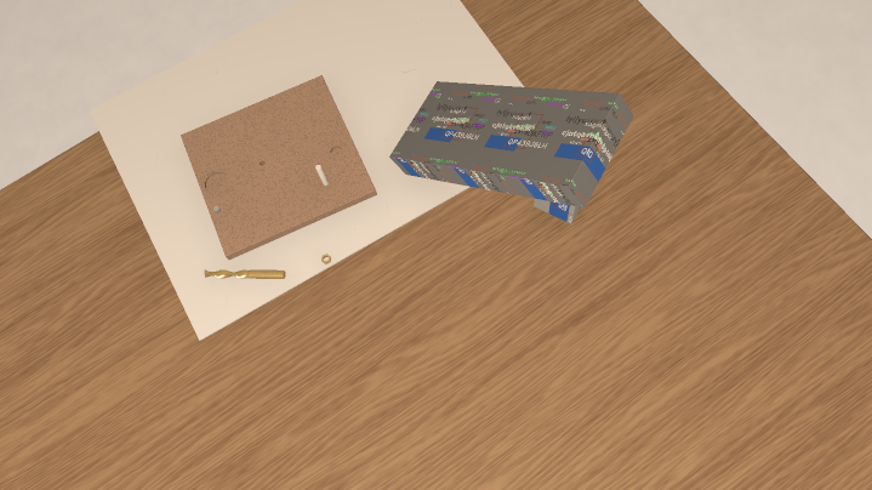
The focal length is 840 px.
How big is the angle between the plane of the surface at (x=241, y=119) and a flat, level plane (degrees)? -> 0°
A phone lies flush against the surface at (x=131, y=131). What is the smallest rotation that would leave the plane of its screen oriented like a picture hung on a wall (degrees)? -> 90°
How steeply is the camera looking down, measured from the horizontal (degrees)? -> 69°
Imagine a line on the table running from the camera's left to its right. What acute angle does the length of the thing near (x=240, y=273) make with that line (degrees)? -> 2°
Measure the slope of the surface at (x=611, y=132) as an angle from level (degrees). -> 57°
